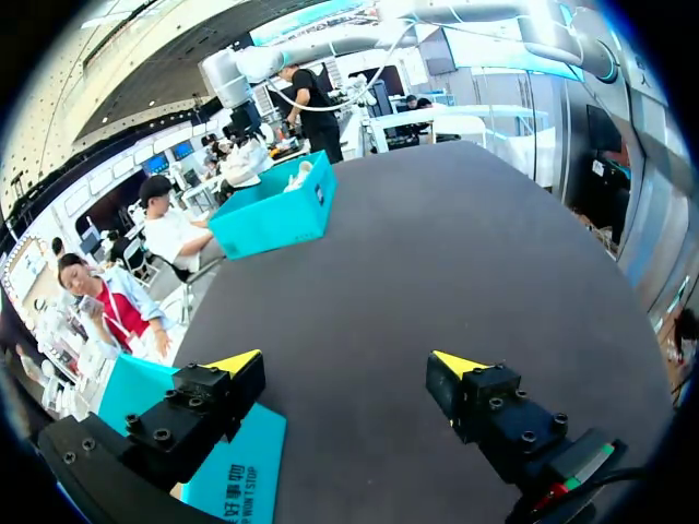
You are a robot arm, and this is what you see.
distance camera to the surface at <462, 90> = 3718 mm.
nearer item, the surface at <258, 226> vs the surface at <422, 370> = The surface at <422, 370>.
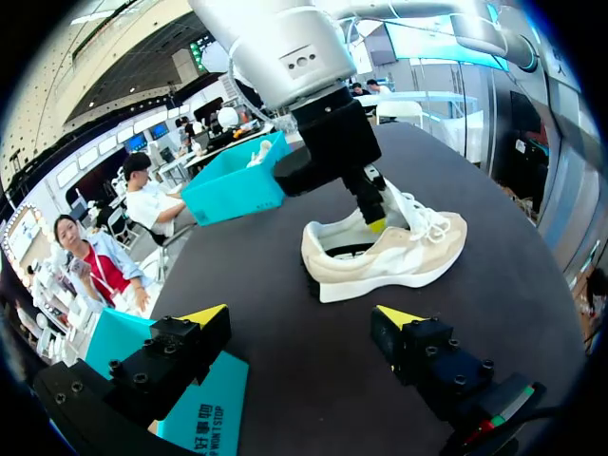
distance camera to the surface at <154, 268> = 1982 mm.
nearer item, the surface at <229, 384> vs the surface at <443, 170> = The surface at <229, 384>.
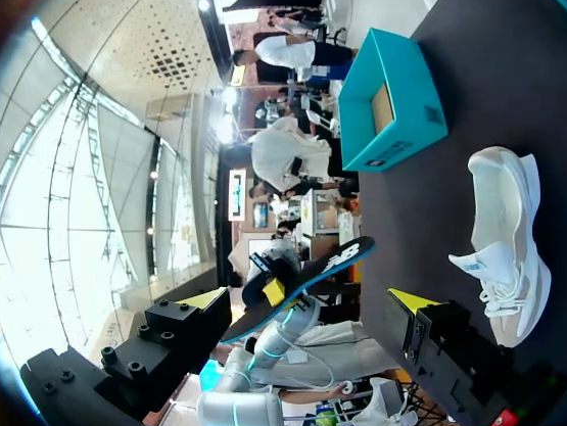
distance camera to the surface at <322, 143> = 1656 mm.
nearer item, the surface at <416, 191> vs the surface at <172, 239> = The surface at <416, 191>.
